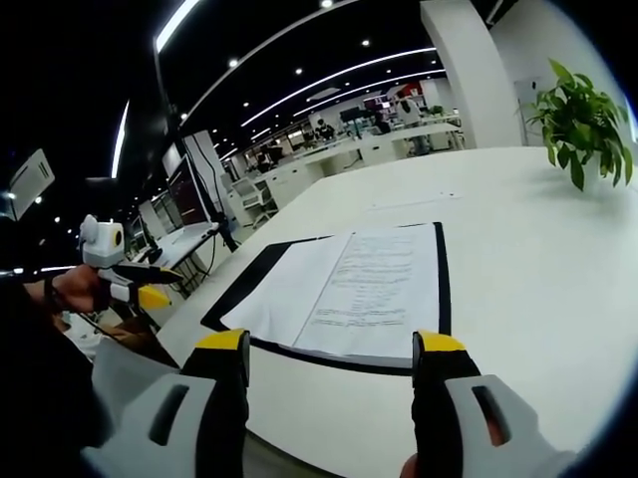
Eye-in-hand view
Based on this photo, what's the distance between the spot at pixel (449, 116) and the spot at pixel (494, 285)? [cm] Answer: About 548.7 centimeters, straight-line.
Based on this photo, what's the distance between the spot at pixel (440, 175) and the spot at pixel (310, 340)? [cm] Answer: About 66.8 centimeters, straight-line.
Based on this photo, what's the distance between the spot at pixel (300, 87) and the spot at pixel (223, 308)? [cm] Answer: About 546.0 centimeters, straight-line.
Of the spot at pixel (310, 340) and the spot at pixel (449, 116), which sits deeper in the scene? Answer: The spot at pixel (449, 116), by depth.
